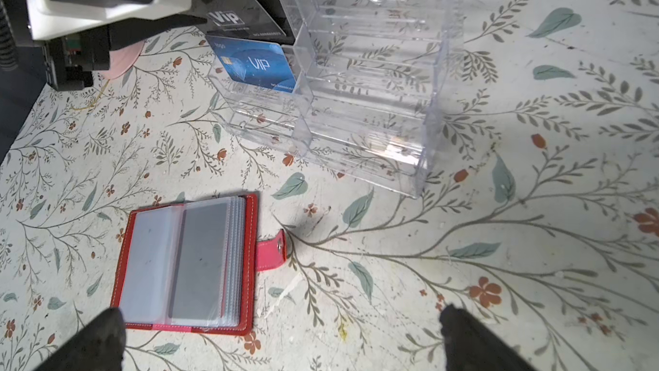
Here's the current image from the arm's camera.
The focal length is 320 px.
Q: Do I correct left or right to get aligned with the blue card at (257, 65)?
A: left
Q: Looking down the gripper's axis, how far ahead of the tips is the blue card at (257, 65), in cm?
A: 20.7 centimeters
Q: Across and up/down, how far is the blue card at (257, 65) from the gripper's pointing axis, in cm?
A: left: 2.8 centimeters; up: 2.1 centimeters
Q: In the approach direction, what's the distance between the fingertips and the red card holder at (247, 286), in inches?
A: 4.7 inches
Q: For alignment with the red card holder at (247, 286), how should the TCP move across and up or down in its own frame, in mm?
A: left: 34 millimeters; down: 120 millimeters
